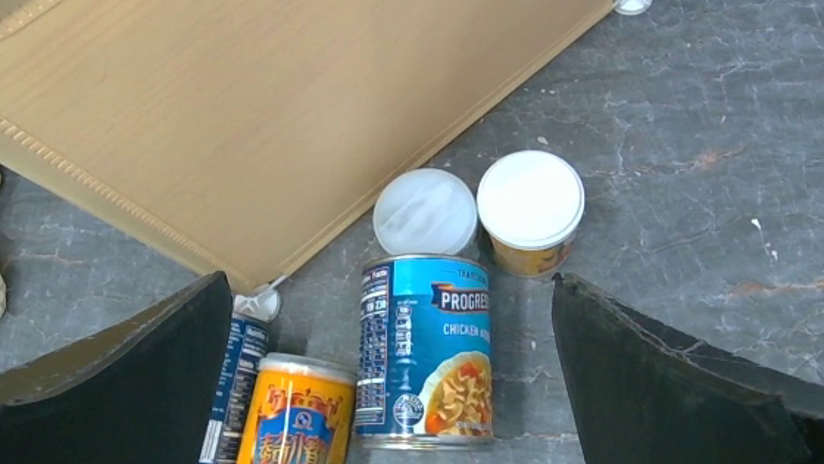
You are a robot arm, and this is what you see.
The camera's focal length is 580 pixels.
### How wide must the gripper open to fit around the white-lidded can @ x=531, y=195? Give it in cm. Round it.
6

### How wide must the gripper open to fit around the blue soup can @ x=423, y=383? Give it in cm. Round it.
8

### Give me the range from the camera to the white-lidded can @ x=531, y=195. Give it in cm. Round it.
36

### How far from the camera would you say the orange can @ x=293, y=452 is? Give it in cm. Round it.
34

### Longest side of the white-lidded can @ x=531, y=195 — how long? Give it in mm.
88

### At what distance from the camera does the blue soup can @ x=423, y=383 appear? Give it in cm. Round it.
32

